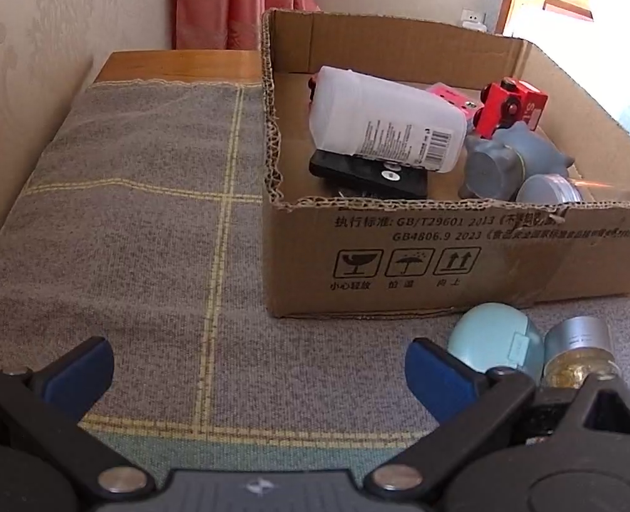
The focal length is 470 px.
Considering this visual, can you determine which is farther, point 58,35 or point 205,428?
point 58,35

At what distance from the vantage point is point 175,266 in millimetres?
242

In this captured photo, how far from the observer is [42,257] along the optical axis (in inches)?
8.93

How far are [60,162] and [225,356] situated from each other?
192 mm

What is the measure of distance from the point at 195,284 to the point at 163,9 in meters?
0.68

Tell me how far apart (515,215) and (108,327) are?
197 mm

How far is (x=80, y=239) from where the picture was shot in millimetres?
239

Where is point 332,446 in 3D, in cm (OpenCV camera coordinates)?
(0.9, 8.3, 19.3)

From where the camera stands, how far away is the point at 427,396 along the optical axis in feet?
0.41

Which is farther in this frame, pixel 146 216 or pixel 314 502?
pixel 146 216

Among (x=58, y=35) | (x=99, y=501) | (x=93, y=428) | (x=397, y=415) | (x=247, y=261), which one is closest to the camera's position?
(x=99, y=501)

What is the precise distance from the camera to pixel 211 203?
0.912ft

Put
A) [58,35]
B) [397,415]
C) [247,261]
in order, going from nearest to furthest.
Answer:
1. [397,415]
2. [247,261]
3. [58,35]

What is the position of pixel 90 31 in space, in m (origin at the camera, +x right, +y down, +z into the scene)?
(-0.222, -0.227, 0.392)

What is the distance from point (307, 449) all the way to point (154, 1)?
703 millimetres

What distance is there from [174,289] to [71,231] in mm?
74

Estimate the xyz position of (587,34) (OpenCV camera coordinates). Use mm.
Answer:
(782, -592, 1031)

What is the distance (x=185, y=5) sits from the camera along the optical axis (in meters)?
0.75

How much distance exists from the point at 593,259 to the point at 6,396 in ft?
0.87

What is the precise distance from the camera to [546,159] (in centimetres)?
26.1

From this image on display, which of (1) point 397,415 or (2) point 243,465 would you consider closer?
(2) point 243,465

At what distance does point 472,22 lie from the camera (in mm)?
1370

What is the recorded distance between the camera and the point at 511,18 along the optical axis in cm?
118.7
